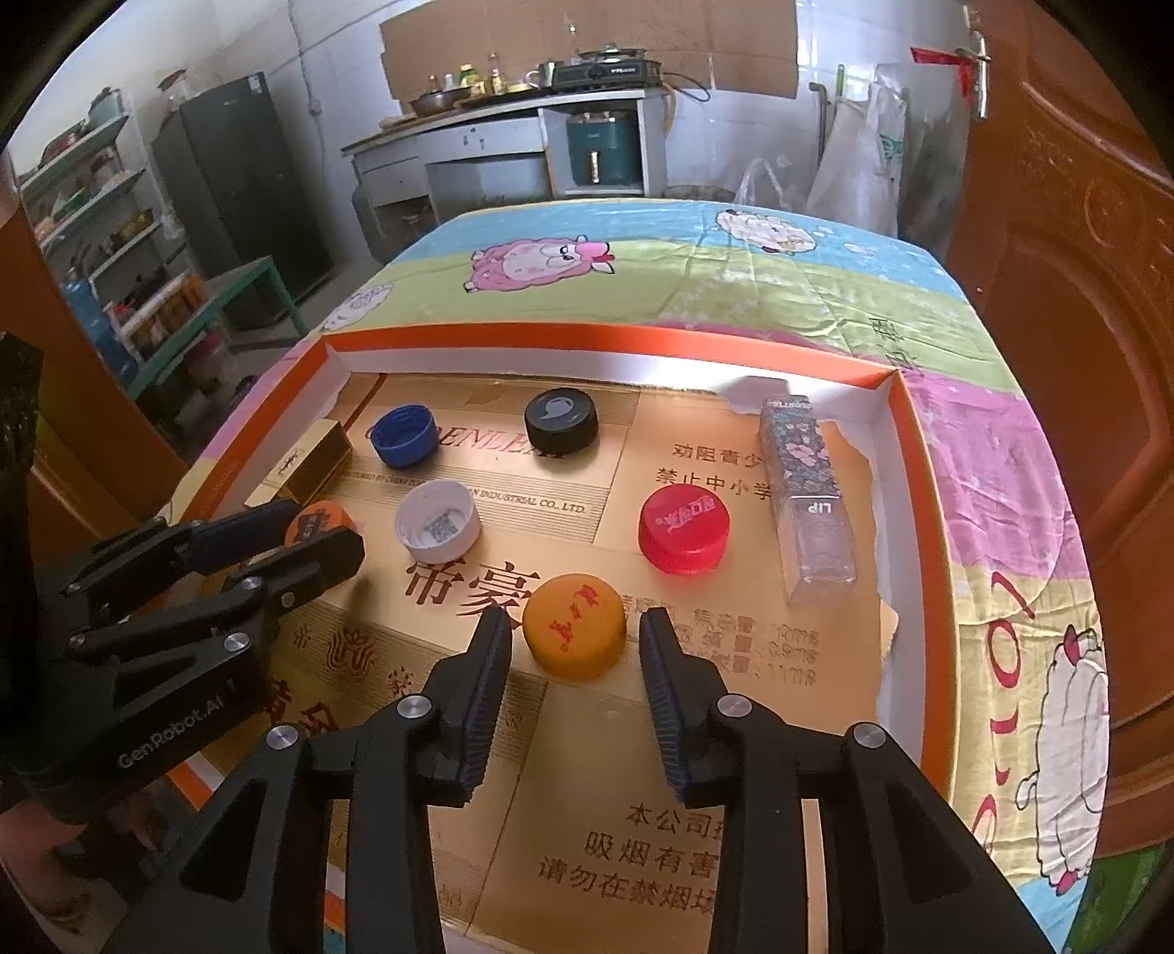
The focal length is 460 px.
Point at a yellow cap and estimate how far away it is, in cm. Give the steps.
Position in the image: (574, 635)
Edges: (561, 575), (590, 679)
Size in pixels = √((590 − 561)² + (679 − 575)²) = 108 px
Physical size ≈ 3.1 cm
Distance from the camera = focal length × physical size ÷ size in pixels = 460 × 3.1 ÷ 108 = 13.2 cm
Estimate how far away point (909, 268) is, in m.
0.277
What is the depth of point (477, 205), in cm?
160.4
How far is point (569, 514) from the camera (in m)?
0.162
